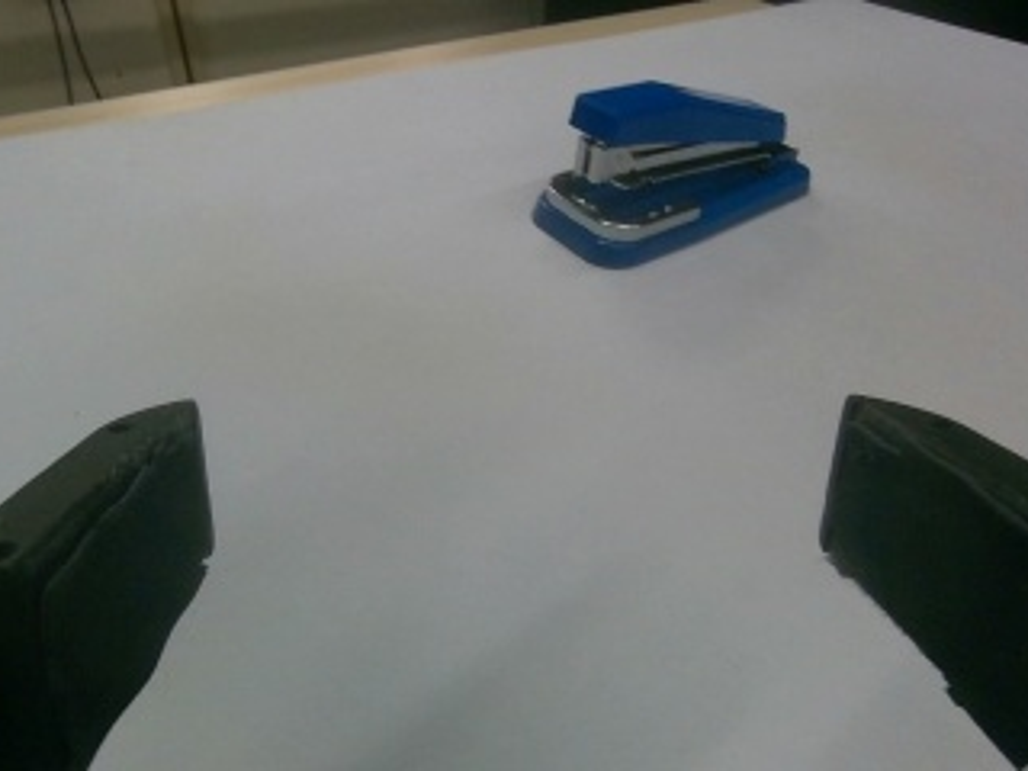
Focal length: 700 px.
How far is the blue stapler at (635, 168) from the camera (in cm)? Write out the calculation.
True size ≈ 11.3 cm
Opposite edges: (534, 211), (771, 112)
Apparent size = sqrt((771 - 534)^2 + (211 - 112)^2) = 257 px
Depth = focal length * true size / apparent size = 700 * 11.3 / 257 = 30.8 cm
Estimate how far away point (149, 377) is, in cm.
22.7
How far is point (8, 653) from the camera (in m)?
0.060
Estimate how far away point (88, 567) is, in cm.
6.6
